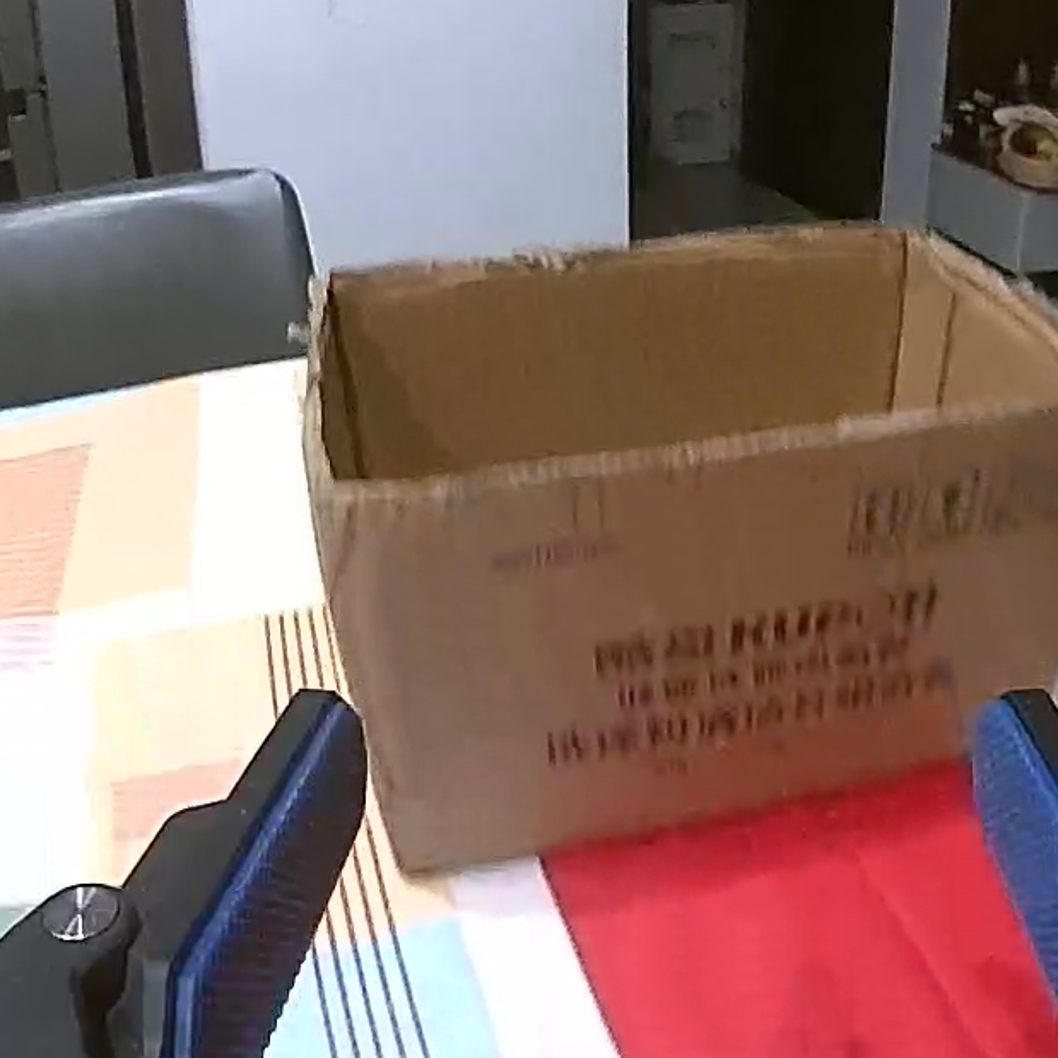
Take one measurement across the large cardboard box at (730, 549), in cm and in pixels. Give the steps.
True size ≈ 20.4 cm
Edges: (700, 238), (756, 804)
Size in pixels = √((756 − 700)² + (804 − 238)²) = 569 px
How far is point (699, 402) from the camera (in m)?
0.418
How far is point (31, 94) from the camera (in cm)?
133.4
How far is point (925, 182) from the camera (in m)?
2.686
